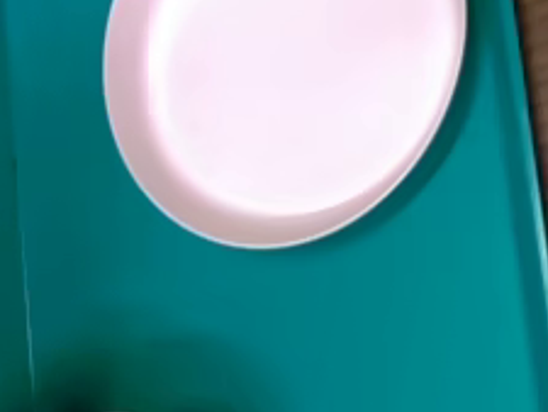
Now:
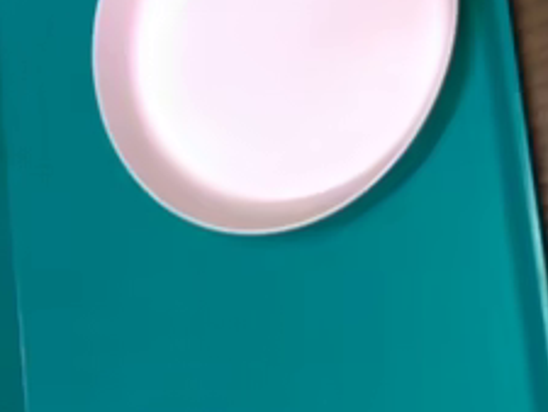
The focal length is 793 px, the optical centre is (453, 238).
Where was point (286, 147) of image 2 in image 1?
[294, 162]
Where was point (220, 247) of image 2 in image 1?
[229, 260]
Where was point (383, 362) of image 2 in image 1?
[390, 376]
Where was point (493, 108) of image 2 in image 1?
[500, 124]
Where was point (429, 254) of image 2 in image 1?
[437, 269]
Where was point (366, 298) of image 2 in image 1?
[373, 312]
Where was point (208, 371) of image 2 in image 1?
[215, 384]
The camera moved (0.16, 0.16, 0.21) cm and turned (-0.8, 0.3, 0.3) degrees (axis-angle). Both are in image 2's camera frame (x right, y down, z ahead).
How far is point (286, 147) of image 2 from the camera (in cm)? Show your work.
Match in image 1: (294, 162)
Lens distortion: small
Without the rotation = (294, 162) rotated by (0.8, -0.3, -0.3) degrees = (289, 152)
Disparity in y = 152 - 147 = 5 px, too small to triangulate
Estimated depth ≈ 36.0 cm
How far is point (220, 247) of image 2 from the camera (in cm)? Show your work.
Match in image 1: (229, 260)
Lens distortion: small
Without the rotation = (229, 260) rotated by (0.8, -0.3, -0.3) degrees = (225, 250)
Disparity in x = 225 - 220 = 5 px, too small to triangulate
Estimated depth ≈ 37.5 cm
